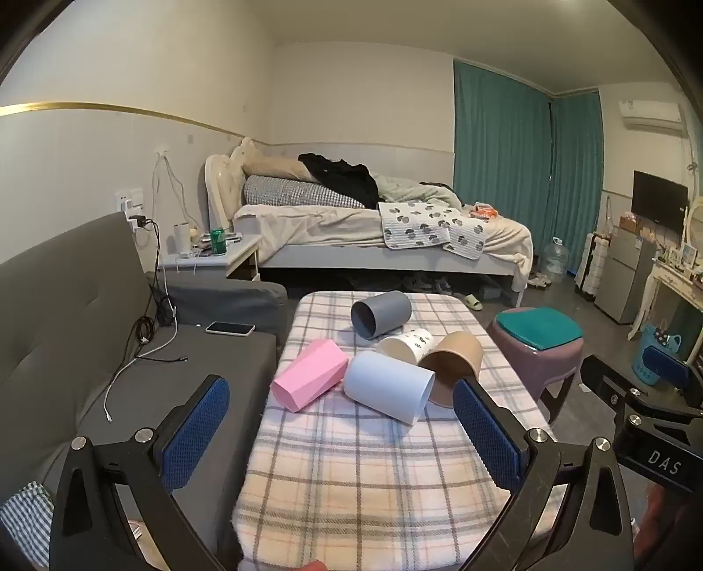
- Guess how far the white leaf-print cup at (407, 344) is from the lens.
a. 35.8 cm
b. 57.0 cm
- a
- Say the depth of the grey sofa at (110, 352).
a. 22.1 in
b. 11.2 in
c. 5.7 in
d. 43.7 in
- a
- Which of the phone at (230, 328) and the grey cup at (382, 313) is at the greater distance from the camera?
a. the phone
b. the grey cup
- a
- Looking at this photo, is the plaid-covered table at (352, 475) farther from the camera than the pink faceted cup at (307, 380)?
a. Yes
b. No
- b
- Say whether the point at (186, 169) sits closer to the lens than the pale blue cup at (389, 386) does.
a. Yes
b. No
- b
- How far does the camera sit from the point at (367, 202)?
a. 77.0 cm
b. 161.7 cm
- b
